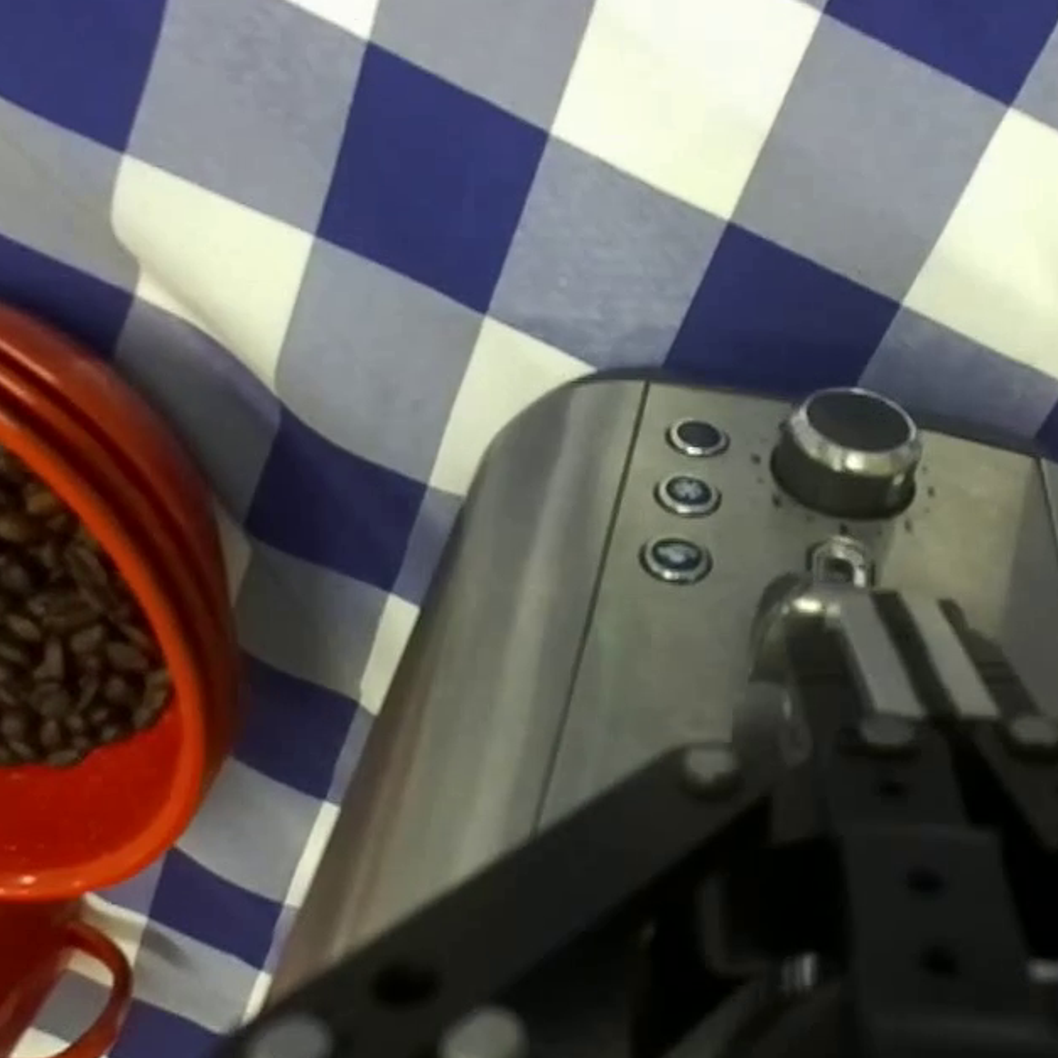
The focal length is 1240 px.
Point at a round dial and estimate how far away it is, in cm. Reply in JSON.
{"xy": [849, 449], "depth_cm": 21.1}
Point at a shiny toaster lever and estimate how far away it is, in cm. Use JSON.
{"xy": [788, 609], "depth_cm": 18.5}
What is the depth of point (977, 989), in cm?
8.5
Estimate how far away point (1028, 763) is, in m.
0.126
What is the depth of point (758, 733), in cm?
16.9
